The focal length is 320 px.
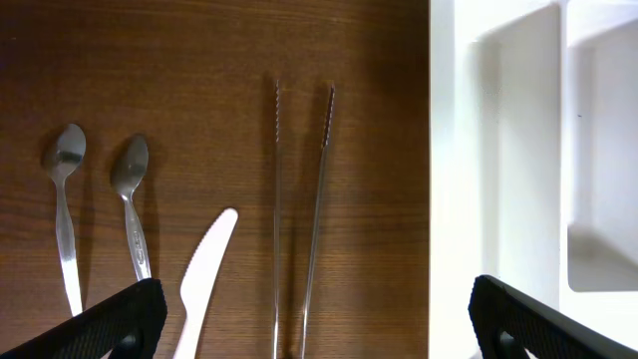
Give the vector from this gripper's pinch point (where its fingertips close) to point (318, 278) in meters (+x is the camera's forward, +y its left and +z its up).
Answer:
(0.151, 0.000, -0.041)

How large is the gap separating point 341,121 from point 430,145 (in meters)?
0.073

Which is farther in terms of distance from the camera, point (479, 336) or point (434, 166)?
point (434, 166)

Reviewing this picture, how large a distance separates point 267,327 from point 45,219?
7.00 inches

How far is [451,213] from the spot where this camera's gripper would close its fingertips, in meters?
0.136

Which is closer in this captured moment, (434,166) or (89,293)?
(434,166)

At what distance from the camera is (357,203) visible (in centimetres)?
24.9

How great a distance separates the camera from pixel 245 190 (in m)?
0.242

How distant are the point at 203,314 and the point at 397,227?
0.159 meters

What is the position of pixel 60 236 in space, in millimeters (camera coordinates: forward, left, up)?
(229, 186, -40)

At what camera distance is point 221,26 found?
24.2 cm

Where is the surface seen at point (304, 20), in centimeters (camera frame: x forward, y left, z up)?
(24.7, 1.2, 12.3)

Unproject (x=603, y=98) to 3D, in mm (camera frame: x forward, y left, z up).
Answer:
(255, -226, 65)

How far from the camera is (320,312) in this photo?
0.246 metres

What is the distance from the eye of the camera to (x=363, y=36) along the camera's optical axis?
0.251 metres

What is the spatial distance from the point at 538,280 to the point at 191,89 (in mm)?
285

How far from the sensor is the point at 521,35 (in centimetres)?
23.3

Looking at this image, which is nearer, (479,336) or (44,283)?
(479,336)

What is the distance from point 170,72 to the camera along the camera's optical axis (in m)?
0.238

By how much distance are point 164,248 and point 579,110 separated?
1.128 ft

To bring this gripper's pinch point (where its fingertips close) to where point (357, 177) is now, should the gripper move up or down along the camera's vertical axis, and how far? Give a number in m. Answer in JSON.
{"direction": "up", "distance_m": 0.036}

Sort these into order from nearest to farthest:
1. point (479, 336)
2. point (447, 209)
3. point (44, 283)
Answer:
point (479, 336)
point (447, 209)
point (44, 283)

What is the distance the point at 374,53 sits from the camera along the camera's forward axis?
25.2 centimetres

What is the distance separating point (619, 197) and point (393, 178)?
0.176 metres

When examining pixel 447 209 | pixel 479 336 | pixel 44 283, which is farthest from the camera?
pixel 44 283

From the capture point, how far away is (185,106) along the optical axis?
0.239m

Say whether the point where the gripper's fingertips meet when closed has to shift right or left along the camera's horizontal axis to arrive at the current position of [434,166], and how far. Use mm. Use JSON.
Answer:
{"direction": "right", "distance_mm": 72}
